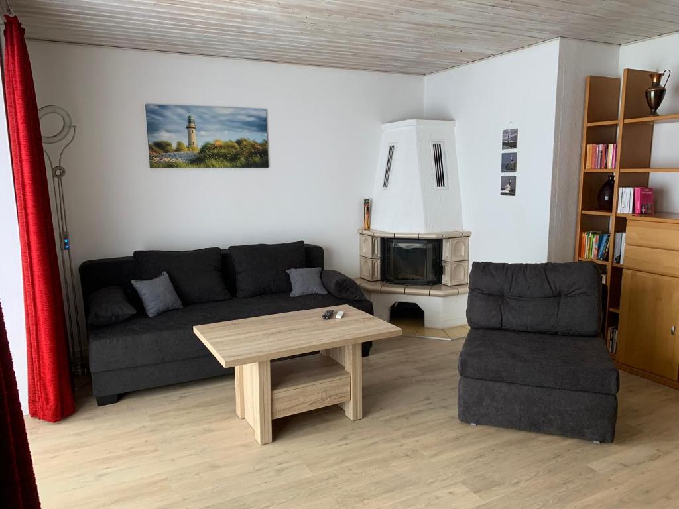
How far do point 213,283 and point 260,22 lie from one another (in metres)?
2.03

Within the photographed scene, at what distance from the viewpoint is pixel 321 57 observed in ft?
15.2

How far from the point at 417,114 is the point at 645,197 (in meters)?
2.45

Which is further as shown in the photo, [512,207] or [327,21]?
[512,207]

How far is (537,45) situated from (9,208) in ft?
12.9

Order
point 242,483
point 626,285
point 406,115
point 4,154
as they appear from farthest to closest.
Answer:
point 406,115, point 626,285, point 4,154, point 242,483

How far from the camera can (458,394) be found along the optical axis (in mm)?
3156

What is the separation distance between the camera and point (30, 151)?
3.07 metres

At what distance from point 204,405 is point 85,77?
2702 millimetres

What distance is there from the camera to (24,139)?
3045mm

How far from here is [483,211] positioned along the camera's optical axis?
16.1ft

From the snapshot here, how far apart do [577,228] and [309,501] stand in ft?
10.3

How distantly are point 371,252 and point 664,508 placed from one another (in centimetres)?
330

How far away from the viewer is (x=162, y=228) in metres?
4.55

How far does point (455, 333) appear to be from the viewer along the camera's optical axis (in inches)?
193

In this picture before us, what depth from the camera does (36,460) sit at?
284 cm

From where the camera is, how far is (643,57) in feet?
13.6

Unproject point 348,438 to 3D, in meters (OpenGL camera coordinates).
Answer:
(0.05, -1.07, -3.05)

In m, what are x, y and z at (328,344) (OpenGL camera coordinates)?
(-0.06, -0.51, -2.97)

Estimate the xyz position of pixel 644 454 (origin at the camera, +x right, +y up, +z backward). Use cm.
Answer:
(165, -108, -284)

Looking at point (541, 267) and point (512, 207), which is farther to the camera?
point (512, 207)

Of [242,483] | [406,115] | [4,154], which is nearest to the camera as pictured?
[242,483]

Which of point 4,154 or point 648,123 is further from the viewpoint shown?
point 648,123
